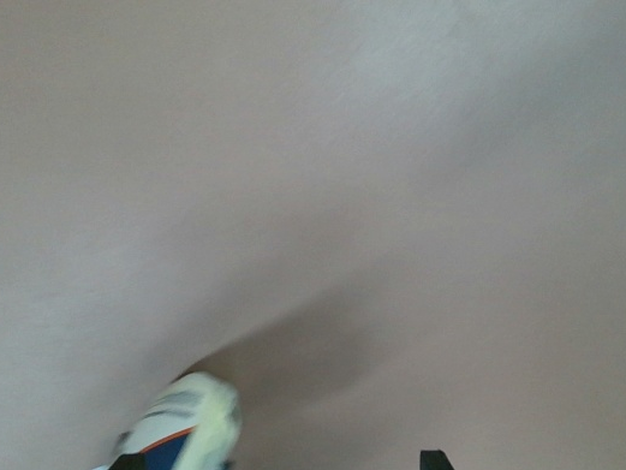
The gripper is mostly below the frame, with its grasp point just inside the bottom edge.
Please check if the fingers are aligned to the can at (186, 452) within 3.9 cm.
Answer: No
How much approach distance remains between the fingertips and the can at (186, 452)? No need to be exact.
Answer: 12 cm
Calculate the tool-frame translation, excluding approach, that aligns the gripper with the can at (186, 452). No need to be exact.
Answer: Left: 7 cm; down: 6 cm
